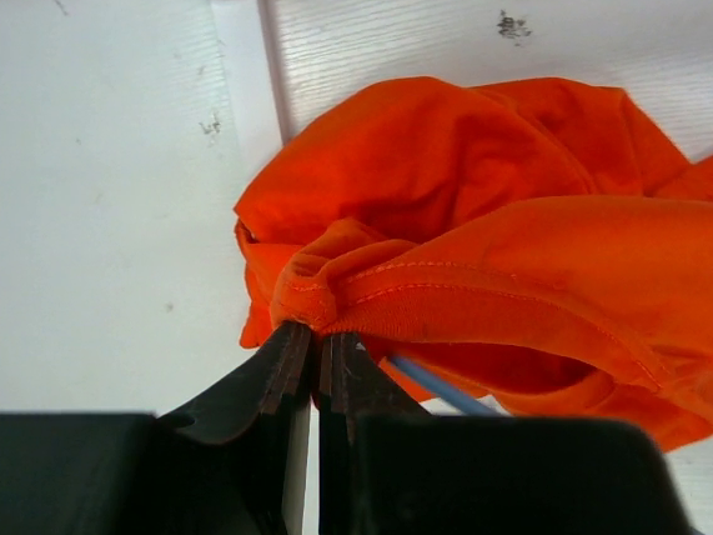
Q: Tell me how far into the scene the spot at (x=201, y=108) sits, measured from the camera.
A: About 32.4 centimeters.
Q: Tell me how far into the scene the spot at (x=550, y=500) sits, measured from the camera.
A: About 3.1 centimeters.
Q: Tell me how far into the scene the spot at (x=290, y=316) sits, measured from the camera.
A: About 13.7 centimeters.
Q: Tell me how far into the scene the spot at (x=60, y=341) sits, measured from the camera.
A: About 38.6 centimeters.
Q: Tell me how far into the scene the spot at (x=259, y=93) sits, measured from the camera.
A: About 29.7 centimeters.
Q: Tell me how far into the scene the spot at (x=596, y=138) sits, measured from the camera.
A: About 27.8 centimeters.
